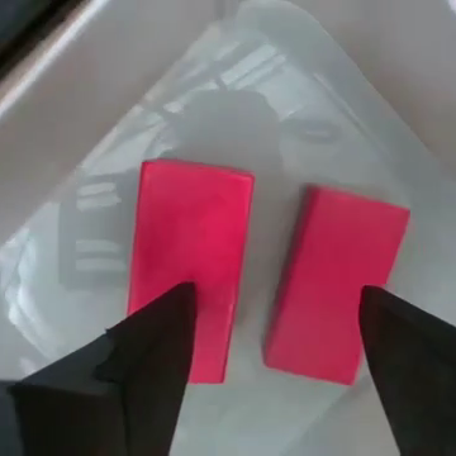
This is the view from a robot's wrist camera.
<question>What is the red block located at (x=194, y=195)'s position relative to the fingertips, in the tool frame? A rough figure will do.</question>
<answer>Left 2 cm, up 3 cm, forward 1 cm</answer>
